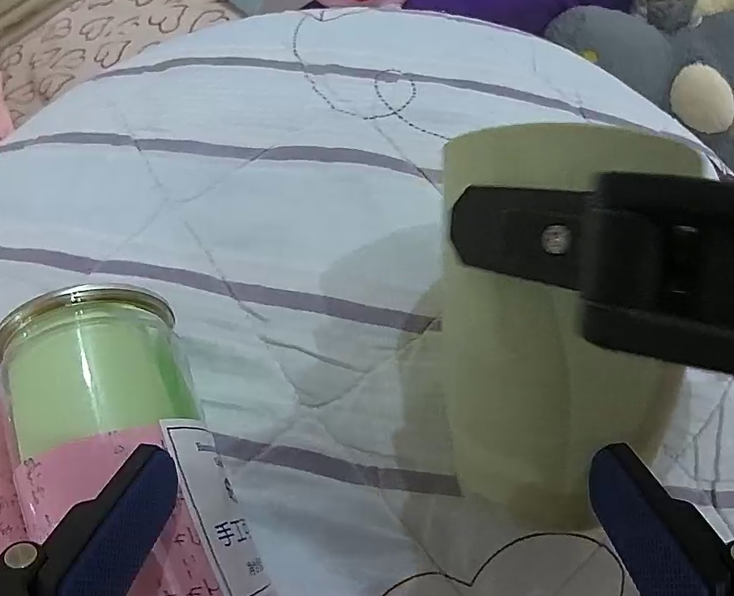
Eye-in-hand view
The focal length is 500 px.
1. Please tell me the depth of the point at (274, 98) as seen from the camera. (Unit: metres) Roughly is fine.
0.23
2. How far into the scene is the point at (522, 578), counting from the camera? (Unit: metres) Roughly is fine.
0.15
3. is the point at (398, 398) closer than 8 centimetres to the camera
no
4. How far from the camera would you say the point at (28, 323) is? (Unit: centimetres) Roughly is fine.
12
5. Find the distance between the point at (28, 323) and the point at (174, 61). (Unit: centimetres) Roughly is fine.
19
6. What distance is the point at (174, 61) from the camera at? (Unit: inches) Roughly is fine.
10
